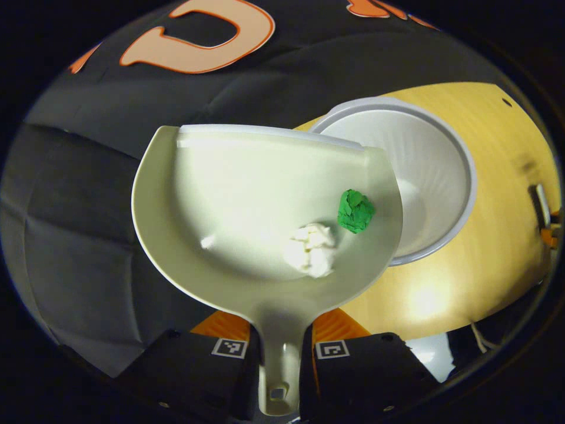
Going straight from the green crumpled paper ball at (355, 211) to point (195, 335) covers 15 cm.
Going straight from point (335, 319) to point (206, 338) covers 7 cm.
Going straight from point (342, 317) to point (233, 128) covers 18 cm.
